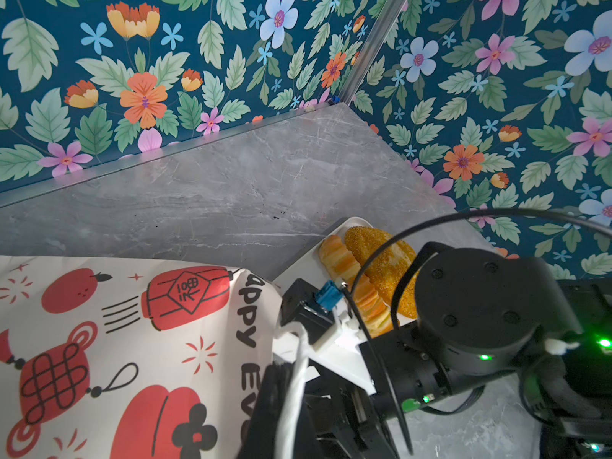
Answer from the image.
How far is the long ridged loaf at column 347, row 271 from where the picture was taken (cm)? Format: JSON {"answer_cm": 41.4}
What's the camera's distance to the surface at column 518, row 80 (cm)? Format: JSON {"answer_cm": 58.5}
The surface at column 461, row 199: more than 200 centimeters from the lens or not? Format: JSON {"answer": false}
Less than 200 centimeters from the camera: is that where the surface at column 440, row 190 is? Format: JSON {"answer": true}
Need depth of the surface at column 166, row 144 from the camera. [cm] Format: JSON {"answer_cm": 45.5}
What's the distance from my viewpoint to the surface at column 106, row 165 (cm)? Format: JSON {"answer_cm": 38.1}
camera to the surface at column 271, row 140 distance pls
[cm] Format: JSON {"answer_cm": 55.7}
